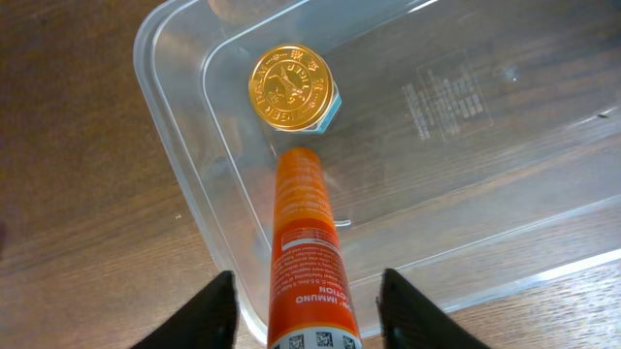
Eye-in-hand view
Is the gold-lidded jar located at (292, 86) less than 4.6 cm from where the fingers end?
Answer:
No.
